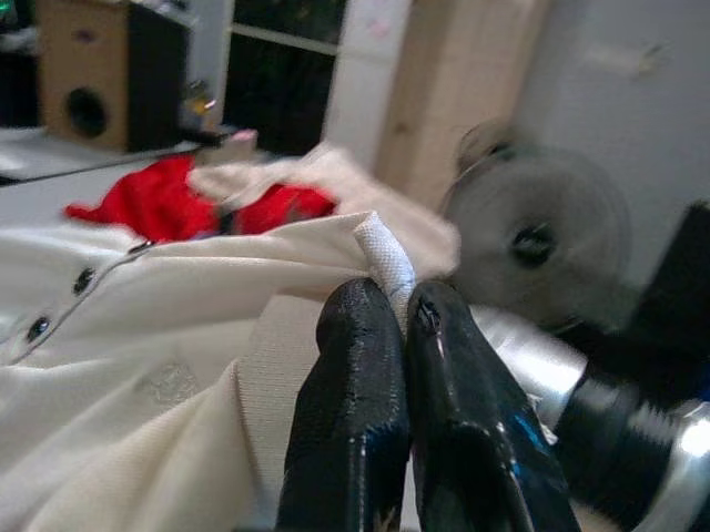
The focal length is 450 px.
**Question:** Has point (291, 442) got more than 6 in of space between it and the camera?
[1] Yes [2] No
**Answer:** 2

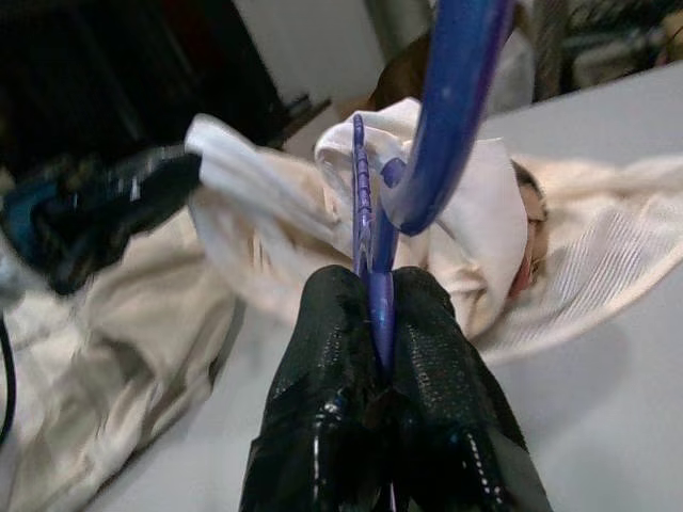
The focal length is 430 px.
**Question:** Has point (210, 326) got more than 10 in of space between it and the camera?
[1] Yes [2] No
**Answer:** 1

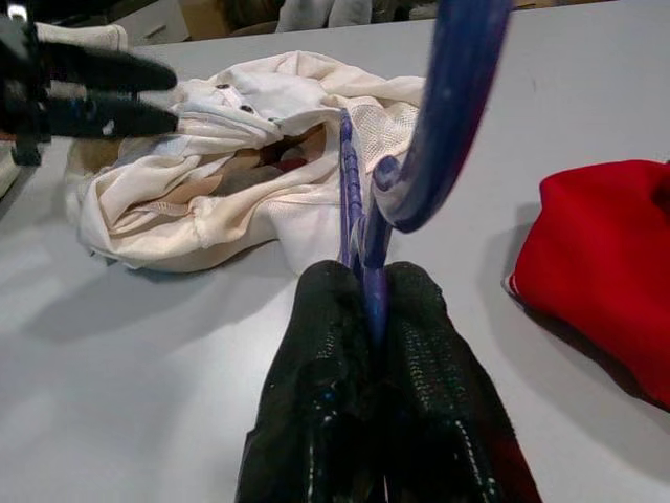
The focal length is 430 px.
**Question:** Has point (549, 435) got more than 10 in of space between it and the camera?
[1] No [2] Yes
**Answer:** 1

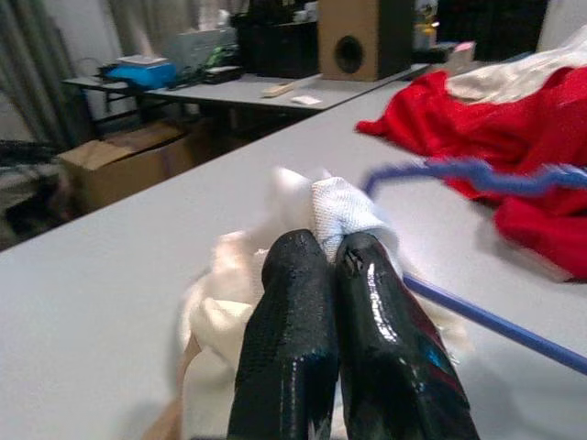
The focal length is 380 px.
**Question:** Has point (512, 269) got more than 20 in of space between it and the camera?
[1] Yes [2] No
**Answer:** 2

